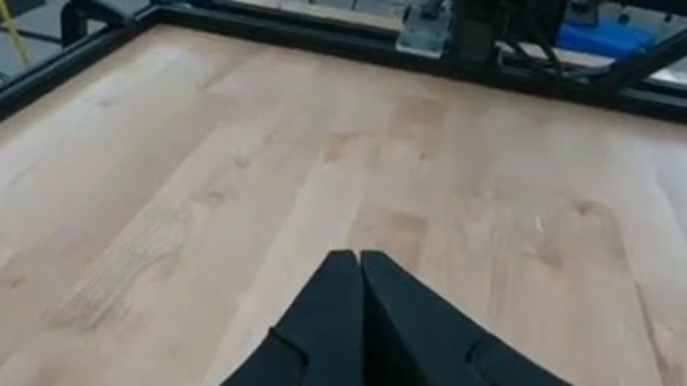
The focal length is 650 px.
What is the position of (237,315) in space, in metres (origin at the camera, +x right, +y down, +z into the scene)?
(-0.061, 0.069, 0.369)

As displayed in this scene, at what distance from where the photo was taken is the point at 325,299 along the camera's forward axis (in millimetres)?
86

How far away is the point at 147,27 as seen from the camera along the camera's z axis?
726mm

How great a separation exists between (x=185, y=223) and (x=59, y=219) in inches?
3.26

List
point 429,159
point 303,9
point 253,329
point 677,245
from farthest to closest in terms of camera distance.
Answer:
point 303,9, point 429,159, point 677,245, point 253,329

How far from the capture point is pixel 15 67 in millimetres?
2483

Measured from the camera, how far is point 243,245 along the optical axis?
42.2 cm

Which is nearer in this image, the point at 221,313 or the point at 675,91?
the point at 221,313

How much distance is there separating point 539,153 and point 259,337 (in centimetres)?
34.0

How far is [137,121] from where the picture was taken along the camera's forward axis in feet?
1.79

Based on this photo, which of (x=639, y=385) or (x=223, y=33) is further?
(x=223, y=33)

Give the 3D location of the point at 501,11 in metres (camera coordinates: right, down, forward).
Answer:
(0.164, -0.191, 0.683)

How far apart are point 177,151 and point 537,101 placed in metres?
0.38

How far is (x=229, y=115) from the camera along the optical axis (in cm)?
57.5

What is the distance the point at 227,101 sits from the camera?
23.56 inches

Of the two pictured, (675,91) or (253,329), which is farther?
(675,91)

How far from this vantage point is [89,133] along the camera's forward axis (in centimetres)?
51.6

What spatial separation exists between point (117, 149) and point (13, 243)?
13.2 centimetres

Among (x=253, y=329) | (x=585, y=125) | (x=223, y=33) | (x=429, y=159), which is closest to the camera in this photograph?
(x=253, y=329)

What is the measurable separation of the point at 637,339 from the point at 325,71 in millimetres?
411

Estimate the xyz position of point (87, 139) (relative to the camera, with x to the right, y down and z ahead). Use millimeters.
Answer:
(-208, -44, 509)

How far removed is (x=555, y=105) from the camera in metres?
0.69

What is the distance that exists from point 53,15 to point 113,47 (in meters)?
2.69
